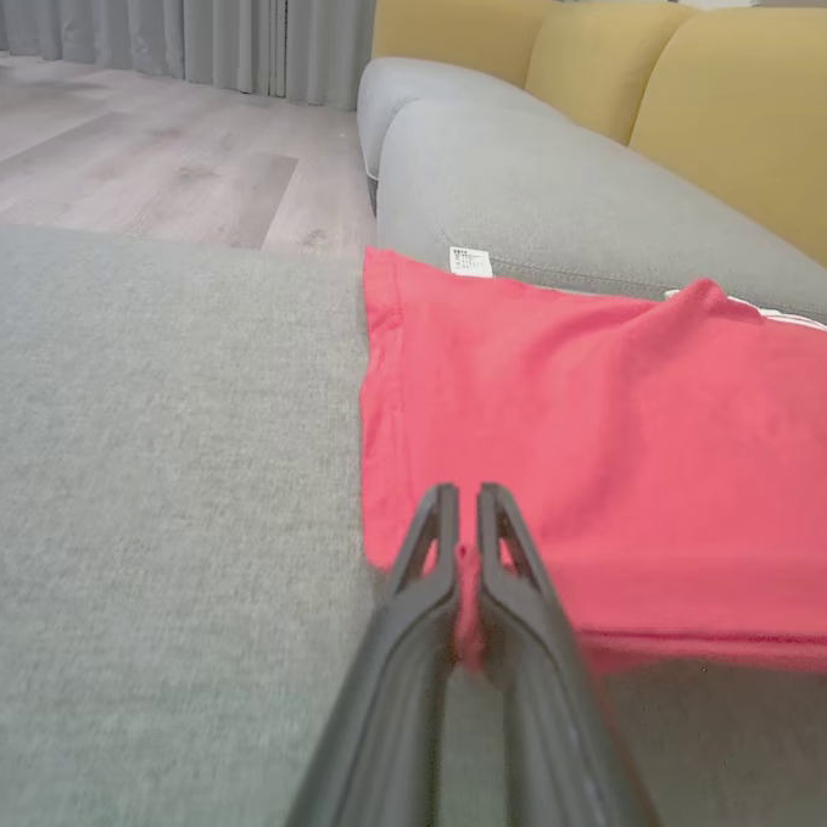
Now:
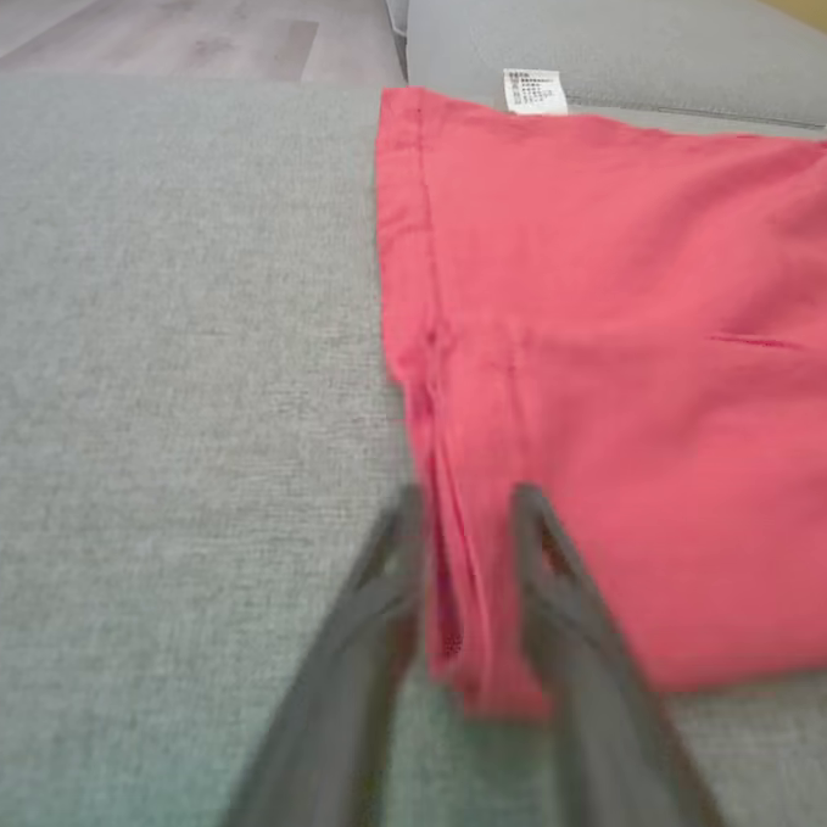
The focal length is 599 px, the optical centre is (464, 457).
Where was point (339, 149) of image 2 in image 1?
[306, 334]
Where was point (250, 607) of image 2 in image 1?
[200, 785]
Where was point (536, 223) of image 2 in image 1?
[470, 418]
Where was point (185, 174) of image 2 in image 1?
[169, 356]
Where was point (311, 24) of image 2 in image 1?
[291, 160]
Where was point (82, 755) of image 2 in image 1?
out of view
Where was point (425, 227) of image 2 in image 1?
[375, 420]
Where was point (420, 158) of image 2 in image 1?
[376, 352]
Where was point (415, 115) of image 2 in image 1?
[374, 309]
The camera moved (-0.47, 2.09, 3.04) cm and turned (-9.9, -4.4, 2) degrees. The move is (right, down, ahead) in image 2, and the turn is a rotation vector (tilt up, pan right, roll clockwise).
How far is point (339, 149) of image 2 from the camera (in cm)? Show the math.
Same point in image 1: (306, 334)
Lens distortion: small
With the camera's turn undone = (306, 334) rotated by (9.9, 4.4, -2) degrees = (341, 229)
Parallax in y = 229 - 149 = 80 px
Pixels from centre = 229 - 457 = -228 px
Depth = (focal length * move down - pixels from centre * move ahead) / parallax = (599 * 2.09 - (-228) * 3.04) / 80 = (1251.91 - (-693.12)) / 80 = 1945.03 / 80 = 24.3 cm
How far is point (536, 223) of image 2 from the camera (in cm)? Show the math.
Same point in image 1: (470, 418)
Lens distortion: small
With the camera's turn undone = (470, 418) rotated by (9.9, 4.4, -2) degrees = (514, 310)
Parallax in y = 310 - 223 = 87 px
Pixels from centre = 310 - 457 = -147 px
Depth = (focal length * move down - pixels from centre * move ahead) / parallax = (599 * 2.09 - (-147) * 3.04) / 87 = (1251.91 - (-446.88)) / 87 = 1698.79 / 87 = 19.5 cm
